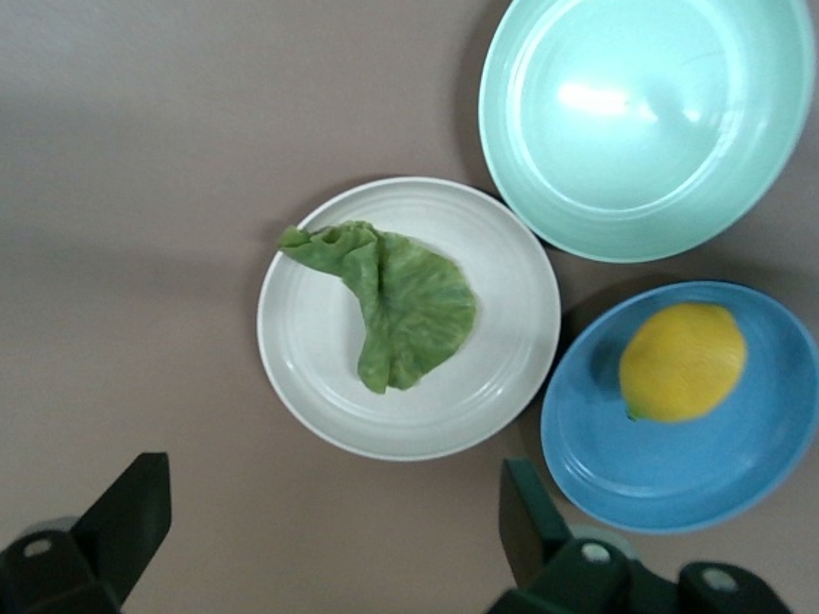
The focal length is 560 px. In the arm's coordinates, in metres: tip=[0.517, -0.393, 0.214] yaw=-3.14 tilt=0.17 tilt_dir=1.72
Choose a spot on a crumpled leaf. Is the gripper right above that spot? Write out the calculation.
Crumpled leaf: pixel (396, 300)
Going straight down, the gripper lands at: (347, 284)
Gap right in the picture ≈ 0.032 m
Gap up in the picture ≈ -0.010 m
Picture right, in the arm's axes = (cos(yaw), sin(yaw)) = (cos(-3.14), sin(-3.14)) = (-1.000, -0.002)
Picture up, in the arm's axes = (-sin(yaw), cos(yaw)) = (0.002, -1.000)
Move = gap right · picture right + gap up · picture up = 0.032 · (-1.000, -0.002) + (-0.010) · (0.002, -1.000) = (-0.032, 0.010) m
New position = tip + move = (0.517, -0.393) + (-0.032, 0.010) = (0.485, -0.383) m
Length of the move = √((-0.032)² + 0.010²) = 0.034 m
Lined up (within 0.02 m)? 0.034 ≥ 0.02, so no
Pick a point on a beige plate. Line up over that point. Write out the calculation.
Beige plate: pixel (483, 396)
Going straight down, the gripper lands at: (347, 284)
Gap right in the picture ≈ 0.094 m
Gap up in the picture ≈ -0.085 m
Picture right, in the arm's axes = (cos(yaw), sin(yaw)) = (cos(-3.14), sin(-3.14)) = (-1.000, -0.002)
Picture up, in the arm's axes = (-sin(yaw), cos(yaw)) = (0.002, -1.000)
Move = gap right · picture right + gap up · picture up = 0.094 · (-1.000, -0.002) + (-0.085) · (0.002, -1.000) = (-0.094, 0.085) m
New position = tip + move = (0.517, -0.393) + (-0.094, 0.085) = (0.423, -0.308) m
Length of the move = √((-0.094)² + 0.085²) = 0.127 m
Lined up already (within 0.02 m)? 0.127 ≥ 0.02, so no
